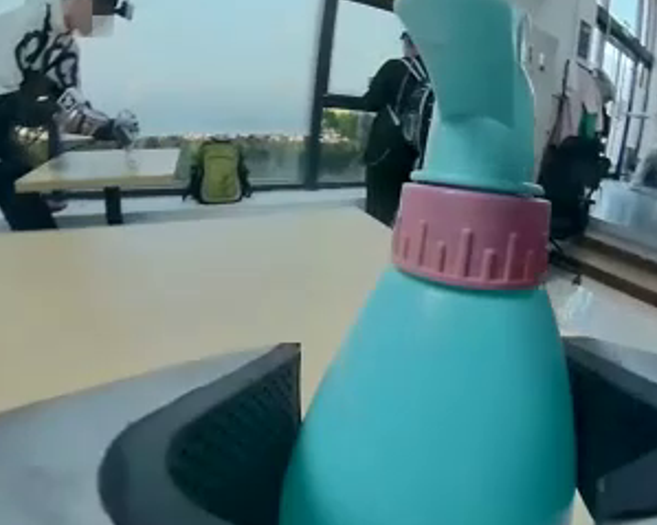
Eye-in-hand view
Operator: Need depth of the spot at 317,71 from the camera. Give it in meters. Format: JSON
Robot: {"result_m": 2.137}
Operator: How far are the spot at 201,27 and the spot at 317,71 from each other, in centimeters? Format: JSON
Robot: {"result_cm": 83.8}
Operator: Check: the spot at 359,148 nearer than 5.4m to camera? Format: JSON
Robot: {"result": true}
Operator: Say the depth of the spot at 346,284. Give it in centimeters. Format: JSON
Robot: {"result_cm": 53.0}
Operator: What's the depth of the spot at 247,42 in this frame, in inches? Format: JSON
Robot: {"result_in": 75.8}
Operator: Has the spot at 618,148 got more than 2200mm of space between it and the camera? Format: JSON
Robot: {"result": true}
